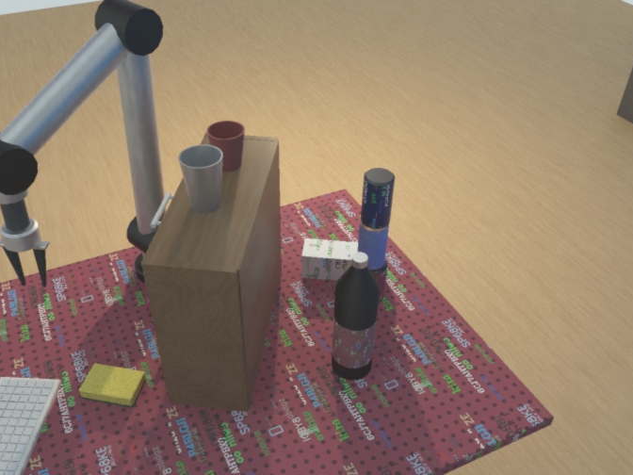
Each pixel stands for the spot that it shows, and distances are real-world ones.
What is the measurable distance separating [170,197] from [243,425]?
1.601ft

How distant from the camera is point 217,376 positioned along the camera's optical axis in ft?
4.128

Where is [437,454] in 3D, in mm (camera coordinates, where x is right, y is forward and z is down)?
(234, 1254, 420)

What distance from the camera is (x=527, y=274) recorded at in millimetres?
2823

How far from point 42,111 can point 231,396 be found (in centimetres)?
65.4

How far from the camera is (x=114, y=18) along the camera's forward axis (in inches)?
48.28

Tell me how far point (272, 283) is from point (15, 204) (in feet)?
1.905

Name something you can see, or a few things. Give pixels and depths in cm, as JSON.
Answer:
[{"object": "sponge", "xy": [113, 385], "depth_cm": 132.8}, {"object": "can", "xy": [373, 245], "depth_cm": 144.9}, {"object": "cup", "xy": [228, 145], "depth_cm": 126.7}]

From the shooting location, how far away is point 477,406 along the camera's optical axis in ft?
4.409

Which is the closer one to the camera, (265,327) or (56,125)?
(56,125)

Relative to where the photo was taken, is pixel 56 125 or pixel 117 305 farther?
pixel 117 305

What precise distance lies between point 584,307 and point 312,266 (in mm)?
1550

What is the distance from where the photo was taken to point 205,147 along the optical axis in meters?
1.189

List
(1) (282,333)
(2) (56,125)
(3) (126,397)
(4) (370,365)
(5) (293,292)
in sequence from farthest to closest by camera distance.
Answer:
(5) (293,292) → (1) (282,333) → (4) (370,365) → (3) (126,397) → (2) (56,125)

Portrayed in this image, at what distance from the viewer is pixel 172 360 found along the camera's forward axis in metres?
1.243

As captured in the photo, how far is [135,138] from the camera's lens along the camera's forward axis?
137.9cm

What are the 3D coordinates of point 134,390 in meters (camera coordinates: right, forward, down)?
(-0.375, 1.320, 0.315)

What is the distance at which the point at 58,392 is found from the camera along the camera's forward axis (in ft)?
4.418
